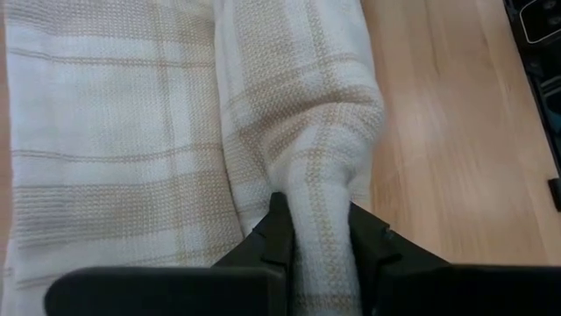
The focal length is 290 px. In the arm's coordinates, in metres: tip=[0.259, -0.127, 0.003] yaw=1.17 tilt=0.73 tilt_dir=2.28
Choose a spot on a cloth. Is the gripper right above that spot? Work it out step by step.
Cloth: at (252, 101)
Going straight down, the gripper lands at: (295, 214)
Gap right in the image ≈ -0.025 m
Gap up in the image ≈ 0.038 m
Image right, in the arm's axes = (cos(yaw), sin(yaw)) = (cos(1.17), sin(1.17)) = (0.390, 0.921)
Image up, in the arm's axes = (-sin(yaw), cos(yaw)) = (-0.921, 0.390)
Move = gap right * image right + gap up * image up = -0.025 * (0.390, 0.921) + 0.038 * (-0.921, 0.390) = (-0.045, -0.008) m
Target = tip + move = (0.259, -0.127) + (-0.045, -0.008) = (0.214, -0.135) m
Distance to move = sqrt((-0.045)^2 + (-0.008)^2) = 0.046 m
Lined up (within 0.02 m)? 0.046 >= 0.02, so no
